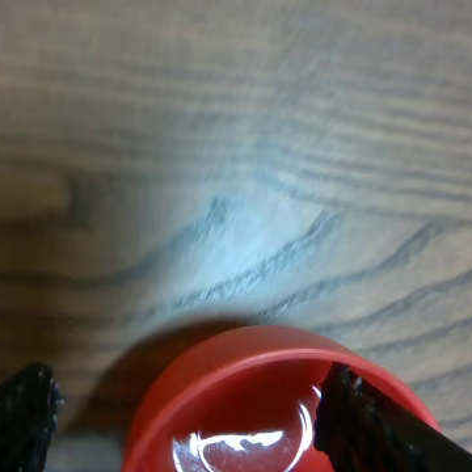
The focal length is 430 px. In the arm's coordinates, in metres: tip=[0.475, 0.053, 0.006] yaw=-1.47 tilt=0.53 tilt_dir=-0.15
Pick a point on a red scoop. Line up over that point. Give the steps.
Red scoop: pixel (266, 374)
Spot straight below the gripper: (191, 387)
Error right in the picture ≈ 0.019 m
Error up in the picture ≈ 0.001 m
Picture right, in the arm's axes = (cos(yaw), sin(yaw)) = (cos(-1.47), sin(-1.47)) = (0.101, -0.995)
Picture up, in the arm's axes = (-sin(yaw), cos(yaw)) = (0.995, 0.101)
Move = error right × picture right + error up × picture up = 0.019 × (0.101, -0.995) + 0.001 × (0.995, 0.101) = (0.003, -0.019) m
New position = tip + move = (0.475, 0.053) + (0.003, -0.019) = (0.478, 0.034) m
Distance to move = √(0.003² + (-0.019)²) = 0.019 m
Lined up already (within 0.02 m)? 0.019 < 0.02, so yes
